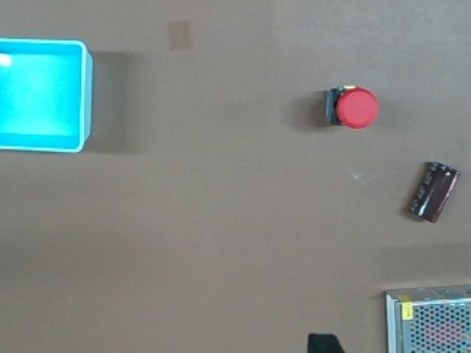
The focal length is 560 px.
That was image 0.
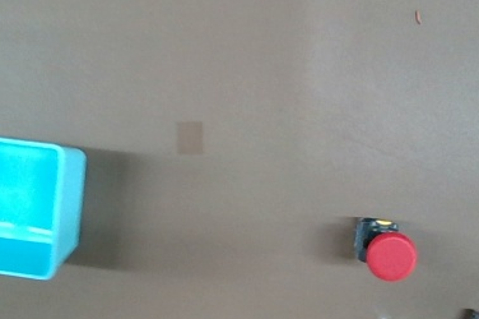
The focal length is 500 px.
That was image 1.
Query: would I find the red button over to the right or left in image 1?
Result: Right
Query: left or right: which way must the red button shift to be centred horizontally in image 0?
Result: Left
